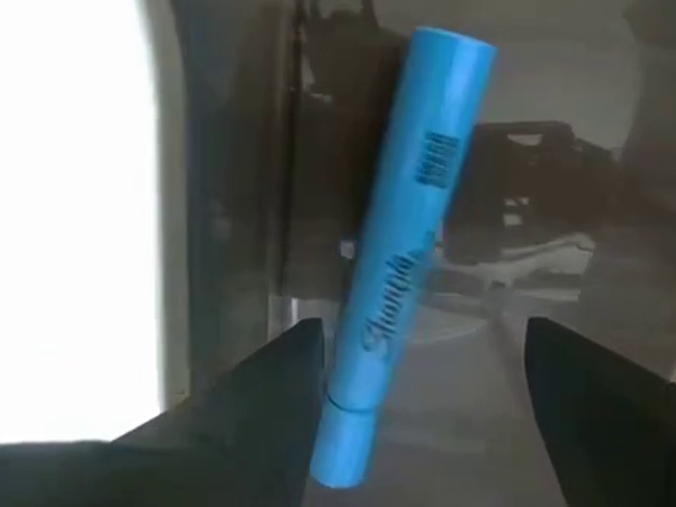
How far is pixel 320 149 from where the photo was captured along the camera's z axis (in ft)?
0.426

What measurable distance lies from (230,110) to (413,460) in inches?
4.72

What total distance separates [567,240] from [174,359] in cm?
10.4

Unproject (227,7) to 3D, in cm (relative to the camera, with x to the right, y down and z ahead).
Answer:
(-2.5, -5.7, 11.9)

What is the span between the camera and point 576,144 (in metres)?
0.126

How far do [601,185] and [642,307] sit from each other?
0.040 meters

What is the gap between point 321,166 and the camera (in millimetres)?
131

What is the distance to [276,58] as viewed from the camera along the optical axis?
122mm

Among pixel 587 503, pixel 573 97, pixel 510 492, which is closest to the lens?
pixel 587 503

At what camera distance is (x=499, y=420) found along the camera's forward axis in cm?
15.6

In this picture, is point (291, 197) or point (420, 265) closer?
point (420, 265)

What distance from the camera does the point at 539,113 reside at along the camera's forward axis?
0.407 feet

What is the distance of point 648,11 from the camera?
0.376 feet

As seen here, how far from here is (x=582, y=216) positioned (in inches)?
5.21

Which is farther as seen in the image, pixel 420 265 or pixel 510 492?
pixel 510 492

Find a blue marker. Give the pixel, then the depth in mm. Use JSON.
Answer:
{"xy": [393, 237], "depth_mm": 111}

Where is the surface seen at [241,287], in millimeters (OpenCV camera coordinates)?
(-26, 9, 143)

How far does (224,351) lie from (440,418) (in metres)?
0.069
